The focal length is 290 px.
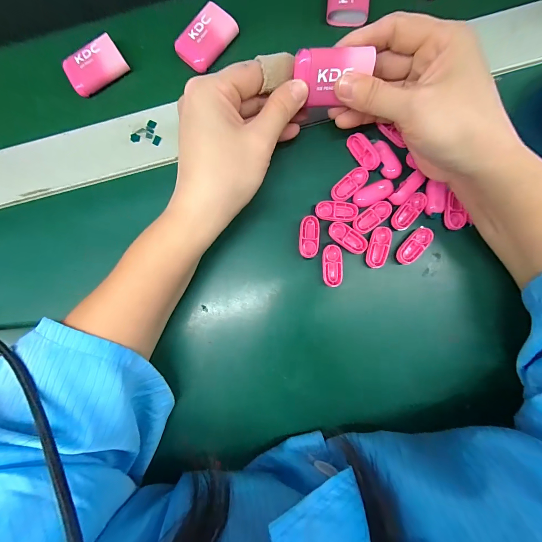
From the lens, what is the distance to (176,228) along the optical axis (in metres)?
0.183

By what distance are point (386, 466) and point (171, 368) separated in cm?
17.8

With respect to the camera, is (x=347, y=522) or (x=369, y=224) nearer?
(x=347, y=522)

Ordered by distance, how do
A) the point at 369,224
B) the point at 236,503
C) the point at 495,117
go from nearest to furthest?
the point at 495,117 → the point at 236,503 → the point at 369,224

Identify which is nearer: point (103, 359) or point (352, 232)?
point (103, 359)

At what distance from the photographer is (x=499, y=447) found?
173 mm

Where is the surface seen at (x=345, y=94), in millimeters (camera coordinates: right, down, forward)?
(49, -116, 189)

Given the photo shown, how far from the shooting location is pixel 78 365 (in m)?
0.178

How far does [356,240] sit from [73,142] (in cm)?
26.2

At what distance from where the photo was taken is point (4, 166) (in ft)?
0.862

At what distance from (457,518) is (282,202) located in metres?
0.240

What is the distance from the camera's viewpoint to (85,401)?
0.174m

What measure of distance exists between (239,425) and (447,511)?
158 mm

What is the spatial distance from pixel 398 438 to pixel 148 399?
7.41 inches

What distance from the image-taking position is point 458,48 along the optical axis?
0.164 m

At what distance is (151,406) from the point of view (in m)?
0.227

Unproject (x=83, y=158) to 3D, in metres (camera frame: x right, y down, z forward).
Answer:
(-0.168, -0.101, 0.259)

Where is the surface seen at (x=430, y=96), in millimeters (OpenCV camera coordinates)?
(92, -100, 166)

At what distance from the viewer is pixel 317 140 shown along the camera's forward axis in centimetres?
24.5

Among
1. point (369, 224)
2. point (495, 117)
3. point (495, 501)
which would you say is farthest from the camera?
point (369, 224)

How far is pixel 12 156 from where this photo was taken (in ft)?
0.859

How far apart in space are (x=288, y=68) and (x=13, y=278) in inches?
11.87
